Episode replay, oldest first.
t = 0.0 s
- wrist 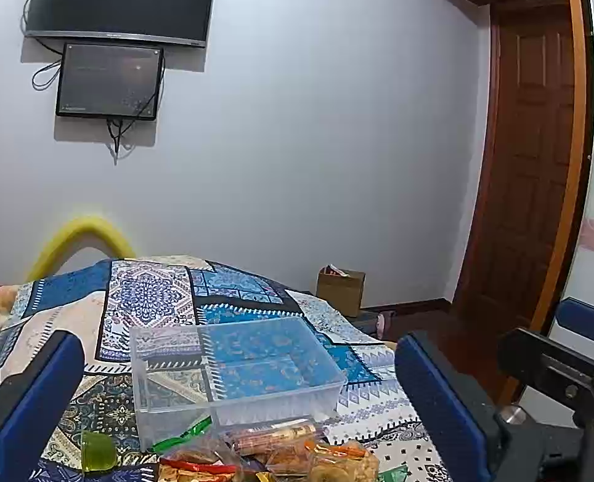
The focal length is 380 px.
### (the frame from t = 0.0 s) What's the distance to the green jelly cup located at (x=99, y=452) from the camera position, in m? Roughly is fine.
~0.3m

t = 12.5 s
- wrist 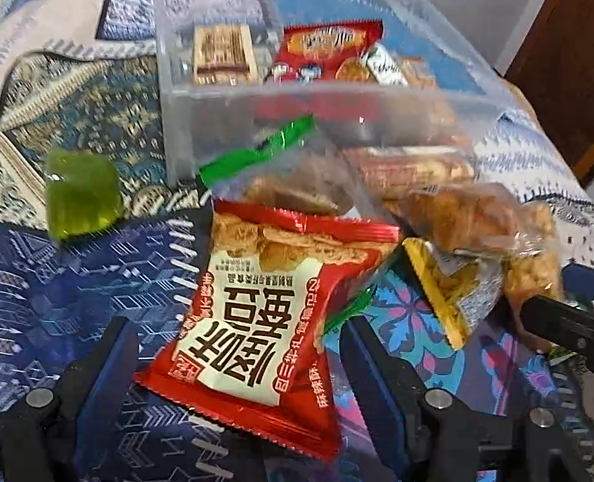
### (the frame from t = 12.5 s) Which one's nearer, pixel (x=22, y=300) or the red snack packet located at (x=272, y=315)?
the red snack packet located at (x=272, y=315)

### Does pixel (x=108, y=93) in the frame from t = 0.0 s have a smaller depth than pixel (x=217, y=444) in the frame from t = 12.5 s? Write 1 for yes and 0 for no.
0

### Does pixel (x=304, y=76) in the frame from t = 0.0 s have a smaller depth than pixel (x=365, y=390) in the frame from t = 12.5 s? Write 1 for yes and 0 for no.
0

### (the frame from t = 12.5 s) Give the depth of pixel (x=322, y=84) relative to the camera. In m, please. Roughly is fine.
~0.2m

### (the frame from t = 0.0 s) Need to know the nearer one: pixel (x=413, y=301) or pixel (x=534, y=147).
pixel (x=534, y=147)

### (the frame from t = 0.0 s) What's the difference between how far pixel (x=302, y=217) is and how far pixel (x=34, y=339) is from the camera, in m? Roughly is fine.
~1.3m

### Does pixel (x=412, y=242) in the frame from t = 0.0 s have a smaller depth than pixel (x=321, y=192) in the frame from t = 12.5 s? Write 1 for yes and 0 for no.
0

